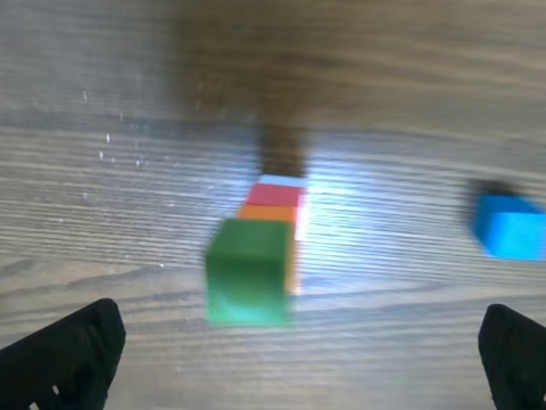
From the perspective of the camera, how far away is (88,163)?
0.712 feet

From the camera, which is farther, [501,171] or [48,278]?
[48,278]

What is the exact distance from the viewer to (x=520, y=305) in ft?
0.728

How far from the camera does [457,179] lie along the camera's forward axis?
0.652 ft

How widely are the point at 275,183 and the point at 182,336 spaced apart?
12.8 cm

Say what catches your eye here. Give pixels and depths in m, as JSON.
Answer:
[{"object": "green cube", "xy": [249, 271], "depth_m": 0.112}, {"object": "blue cube", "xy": [514, 228], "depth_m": 0.178}]

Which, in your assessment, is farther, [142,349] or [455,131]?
[142,349]

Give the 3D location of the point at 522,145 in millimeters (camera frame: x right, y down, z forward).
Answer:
(133, -32, 190)

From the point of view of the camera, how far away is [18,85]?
206 millimetres

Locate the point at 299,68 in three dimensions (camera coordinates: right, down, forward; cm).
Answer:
(1.4, -6.9, 18.8)

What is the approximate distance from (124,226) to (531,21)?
0.244 metres

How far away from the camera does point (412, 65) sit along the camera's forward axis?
18.2 cm

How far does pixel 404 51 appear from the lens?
0.180m

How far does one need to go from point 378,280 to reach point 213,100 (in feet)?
0.466

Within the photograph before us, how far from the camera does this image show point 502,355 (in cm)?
8.1

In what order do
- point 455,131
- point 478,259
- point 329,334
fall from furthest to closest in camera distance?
point 329,334
point 478,259
point 455,131

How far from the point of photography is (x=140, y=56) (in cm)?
19.5

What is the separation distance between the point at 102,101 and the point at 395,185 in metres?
0.164
